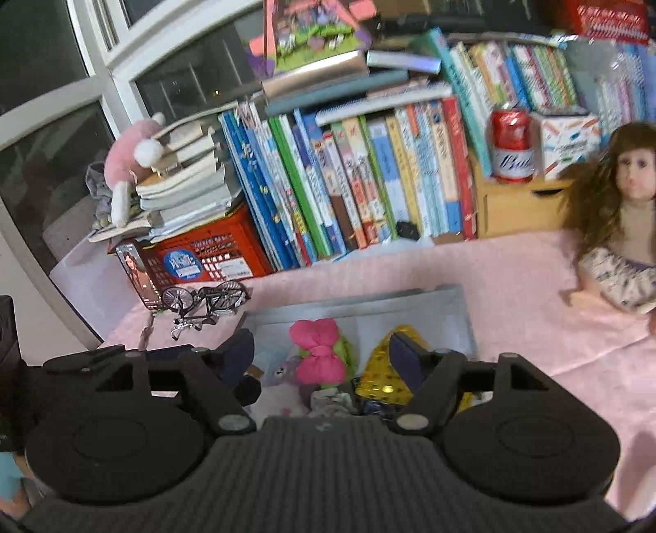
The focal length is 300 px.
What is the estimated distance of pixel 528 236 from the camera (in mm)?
402

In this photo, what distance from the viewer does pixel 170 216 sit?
489 millimetres

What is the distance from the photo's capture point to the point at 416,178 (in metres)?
0.451

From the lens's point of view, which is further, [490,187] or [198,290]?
[198,290]

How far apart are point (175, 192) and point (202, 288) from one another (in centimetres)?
17.8

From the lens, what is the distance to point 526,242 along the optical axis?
394mm

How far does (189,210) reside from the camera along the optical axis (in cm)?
47.2

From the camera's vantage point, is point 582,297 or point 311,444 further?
point 582,297

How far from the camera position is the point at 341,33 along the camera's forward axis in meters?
0.374

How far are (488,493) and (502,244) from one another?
45.5cm

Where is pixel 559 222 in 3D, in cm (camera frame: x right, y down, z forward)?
(37.9, -6.2, 38.5)

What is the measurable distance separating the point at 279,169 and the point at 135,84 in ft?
1.807

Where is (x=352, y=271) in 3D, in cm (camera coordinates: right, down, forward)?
(4.5, 1.7, 48.9)

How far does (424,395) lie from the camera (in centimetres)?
6.6

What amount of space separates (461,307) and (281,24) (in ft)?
1.621

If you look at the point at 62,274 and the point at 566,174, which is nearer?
the point at 566,174

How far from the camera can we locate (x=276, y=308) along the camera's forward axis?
16.42 inches

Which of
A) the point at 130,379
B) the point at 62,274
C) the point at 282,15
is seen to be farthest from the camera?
the point at 62,274

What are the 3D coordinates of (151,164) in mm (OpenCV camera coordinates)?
(-289, -163, 436)

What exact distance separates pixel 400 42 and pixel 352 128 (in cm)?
16.5

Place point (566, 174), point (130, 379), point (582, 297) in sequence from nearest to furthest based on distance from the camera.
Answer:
point (130, 379) → point (582, 297) → point (566, 174)

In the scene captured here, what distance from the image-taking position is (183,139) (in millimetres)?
438

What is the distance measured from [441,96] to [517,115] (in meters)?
0.109
